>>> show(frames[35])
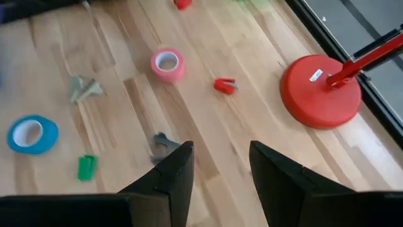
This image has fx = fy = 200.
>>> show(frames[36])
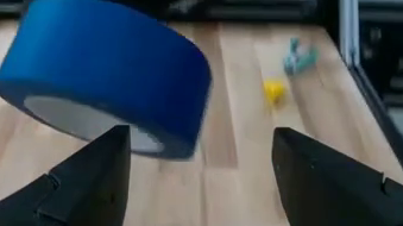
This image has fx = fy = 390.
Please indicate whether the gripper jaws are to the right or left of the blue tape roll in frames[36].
right
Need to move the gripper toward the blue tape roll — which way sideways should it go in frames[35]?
left
